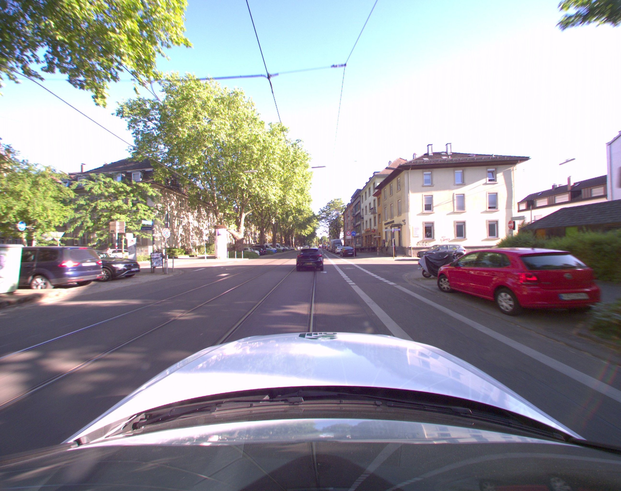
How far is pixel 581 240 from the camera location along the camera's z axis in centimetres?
804

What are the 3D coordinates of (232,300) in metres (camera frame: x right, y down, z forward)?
(-2.37, 1.61, 6.69)

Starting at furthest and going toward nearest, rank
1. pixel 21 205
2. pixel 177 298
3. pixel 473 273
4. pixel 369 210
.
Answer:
pixel 369 210 → pixel 21 205 → pixel 177 298 → pixel 473 273

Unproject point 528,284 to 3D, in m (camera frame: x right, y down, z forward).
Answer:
(4.39, 0.83, 4.78)

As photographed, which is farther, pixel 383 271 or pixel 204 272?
pixel 204 272

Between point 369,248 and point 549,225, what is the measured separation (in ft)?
98.3

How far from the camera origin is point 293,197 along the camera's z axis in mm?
34164

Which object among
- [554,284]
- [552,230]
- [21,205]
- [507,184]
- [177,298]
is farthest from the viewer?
[507,184]

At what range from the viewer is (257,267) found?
1747 centimetres

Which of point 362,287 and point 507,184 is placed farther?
point 507,184

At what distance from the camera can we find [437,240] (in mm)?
25445

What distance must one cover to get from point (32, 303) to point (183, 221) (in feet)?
116

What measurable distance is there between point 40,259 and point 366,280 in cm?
1235

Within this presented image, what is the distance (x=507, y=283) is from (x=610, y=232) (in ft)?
19.8

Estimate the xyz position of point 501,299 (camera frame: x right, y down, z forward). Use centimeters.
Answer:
(425, 124, 529)

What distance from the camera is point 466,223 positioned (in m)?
25.1

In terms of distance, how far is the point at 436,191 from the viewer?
25.4 m

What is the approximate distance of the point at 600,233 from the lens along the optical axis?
876 cm

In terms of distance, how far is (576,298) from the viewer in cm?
457

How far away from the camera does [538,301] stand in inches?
182

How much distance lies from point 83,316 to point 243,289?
162 inches

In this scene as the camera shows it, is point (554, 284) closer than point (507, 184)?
Yes

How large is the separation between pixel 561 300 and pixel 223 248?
96.0 feet
